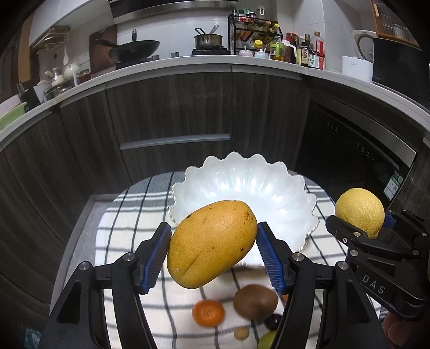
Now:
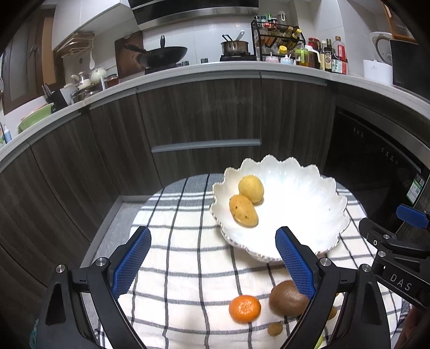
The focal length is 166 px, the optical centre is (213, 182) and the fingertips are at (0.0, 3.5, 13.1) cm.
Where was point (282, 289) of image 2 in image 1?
[246, 293]
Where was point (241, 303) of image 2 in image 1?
[202, 308]
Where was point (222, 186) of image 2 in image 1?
[182, 186]
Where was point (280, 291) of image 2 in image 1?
[244, 295]
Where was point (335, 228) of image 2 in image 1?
[303, 228]
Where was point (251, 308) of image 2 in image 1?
[214, 313]
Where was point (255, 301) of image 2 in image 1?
[217, 306]
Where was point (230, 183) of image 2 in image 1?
[191, 182]
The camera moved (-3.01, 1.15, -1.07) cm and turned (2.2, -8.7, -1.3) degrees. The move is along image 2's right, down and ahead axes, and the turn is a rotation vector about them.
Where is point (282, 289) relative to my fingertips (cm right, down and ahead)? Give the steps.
Match in image 1: (246, 293)
Lens distortion: too large to triangulate
Depth ≈ 18.0 cm
Right of the camera ≈ 9.6 cm
Down from the camera ≈ 14.9 cm
From the fingertips = (right, down, depth) − fingertips = (9.6, 14.9, 18.0) − (0.0, 3.5, 13.1) = (9.6, 11.4, 4.9) cm
Would closing now pinch that exact spot? no
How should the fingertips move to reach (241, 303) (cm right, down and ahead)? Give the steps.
Match in image 1: (202, 308)
Lens distortion: too large to triangulate
Depth ≈ 18.0 cm
Right of the camera ≈ 3.8 cm
Down from the camera ≈ 16.5 cm
From the fingertips = (right, down, depth) − fingertips = (3.8, 16.5, 18.0) − (0.0, 3.5, 13.1) = (3.8, 13.0, 4.9) cm
Would closing now pinch that exact spot? no
